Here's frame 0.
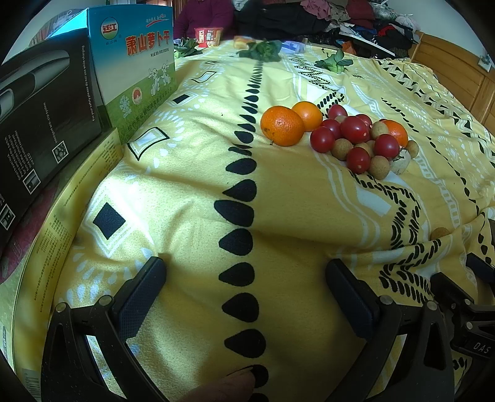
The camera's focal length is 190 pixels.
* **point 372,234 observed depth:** 0.09 m.
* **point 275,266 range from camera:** 0.09 m.
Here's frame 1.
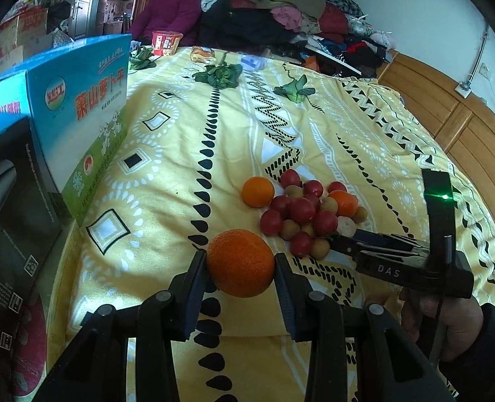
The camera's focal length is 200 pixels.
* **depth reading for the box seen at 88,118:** 0.13 m.
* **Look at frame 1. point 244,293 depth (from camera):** 0.10 m.
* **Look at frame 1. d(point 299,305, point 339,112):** 0.73 m.
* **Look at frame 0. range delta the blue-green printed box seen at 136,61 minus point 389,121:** -0.04 m.
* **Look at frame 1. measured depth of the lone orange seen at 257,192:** 0.23 m.
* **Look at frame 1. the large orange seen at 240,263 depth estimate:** 0.10 m.
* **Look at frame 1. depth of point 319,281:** 0.18 m.
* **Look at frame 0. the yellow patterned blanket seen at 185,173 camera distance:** 0.12 m.
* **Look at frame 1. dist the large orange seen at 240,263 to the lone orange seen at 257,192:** 0.13 m.
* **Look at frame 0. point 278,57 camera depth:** 0.42 m.
